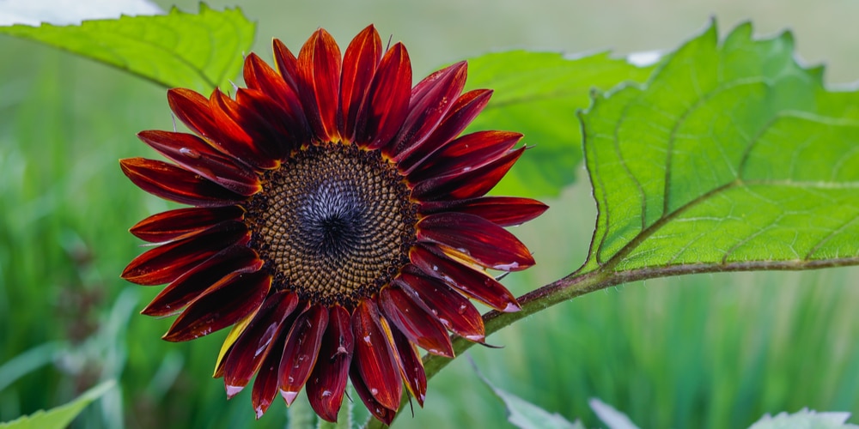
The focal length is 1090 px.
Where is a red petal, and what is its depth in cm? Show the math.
Position in the image: (492, 208)
Endpoints: (422, 207), (544, 210)
Size in pixels = sqrt((544 - 422)^2 + (210 - 207)^2) = 122 px
Physical size ≈ 3.5 cm
Depth = focal length * physical size / size in pixels = 1090 * 3.5 / 122 = 31.3 cm
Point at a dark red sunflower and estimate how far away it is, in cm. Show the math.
Position in the image: (330, 221)
Endpoints: (124, 276), (519, 156)
Size in pixels = sqrt((519 - 124)^2 + (276 - 156)^2) = 413 px
Physical size ≈ 12.1 cm
Depth = focal length * physical size / size in pixels = 1090 * 12.1 / 413 = 31.9 cm
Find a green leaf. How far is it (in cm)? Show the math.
Position in the image: (543, 109)
Endpoints: (503, 193), (567, 59)
Size in pixels = sqrt((567 - 503)^2 + (193 - 59)^2) = 148 px
Physical size ≈ 5.6 cm
Depth = focal length * physical size / size in pixels = 1090 * 5.6 / 148 = 41.2 cm
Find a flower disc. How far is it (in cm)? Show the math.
Position in the image: (332, 224)
Endpoints: (250, 229), (413, 215)
Size in pixels = sqrt((413 - 250)^2 + (229 - 215)^2) = 164 px
Physical size ≈ 5.0 cm
Depth = focal length * physical size / size in pixels = 1090 * 5.0 / 164 = 33.2 cm
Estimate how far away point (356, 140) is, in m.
0.335
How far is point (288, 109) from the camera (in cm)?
31.9
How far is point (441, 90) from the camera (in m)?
0.311
